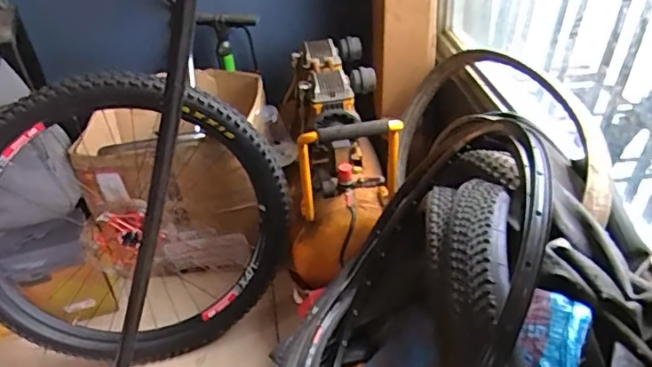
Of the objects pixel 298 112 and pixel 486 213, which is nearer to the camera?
pixel 486 213

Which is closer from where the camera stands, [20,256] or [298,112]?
[20,256]

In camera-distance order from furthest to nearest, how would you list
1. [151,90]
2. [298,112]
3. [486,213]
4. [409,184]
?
[298,112]
[409,184]
[151,90]
[486,213]

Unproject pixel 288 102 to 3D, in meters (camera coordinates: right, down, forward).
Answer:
(-0.114, -0.247, 1.714)

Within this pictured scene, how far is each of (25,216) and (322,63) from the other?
2.554ft

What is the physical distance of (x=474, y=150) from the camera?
3.445 ft

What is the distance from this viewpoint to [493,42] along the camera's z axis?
1428 mm

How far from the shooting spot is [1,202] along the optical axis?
1261 mm

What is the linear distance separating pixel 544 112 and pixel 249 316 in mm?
915

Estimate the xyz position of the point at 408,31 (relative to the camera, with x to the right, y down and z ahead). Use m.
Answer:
(0.218, -0.402, 1.473)

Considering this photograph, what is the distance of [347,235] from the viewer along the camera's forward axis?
53.18 inches

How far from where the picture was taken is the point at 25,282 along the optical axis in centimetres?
138.8

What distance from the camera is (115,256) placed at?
1348 millimetres

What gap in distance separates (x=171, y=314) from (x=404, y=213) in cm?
67.6

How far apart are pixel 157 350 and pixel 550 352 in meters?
1.097

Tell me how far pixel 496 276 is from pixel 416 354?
0.948ft

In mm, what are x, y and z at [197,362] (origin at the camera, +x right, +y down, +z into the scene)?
(-330, 458, 1496)

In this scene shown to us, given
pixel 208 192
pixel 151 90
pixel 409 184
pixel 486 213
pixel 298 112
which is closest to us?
pixel 486 213

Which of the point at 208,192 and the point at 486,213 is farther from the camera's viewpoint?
the point at 208,192

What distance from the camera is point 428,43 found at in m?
1.474

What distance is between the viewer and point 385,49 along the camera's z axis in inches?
60.90

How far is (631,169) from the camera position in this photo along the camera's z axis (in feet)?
5.818

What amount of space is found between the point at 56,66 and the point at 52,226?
0.513 meters
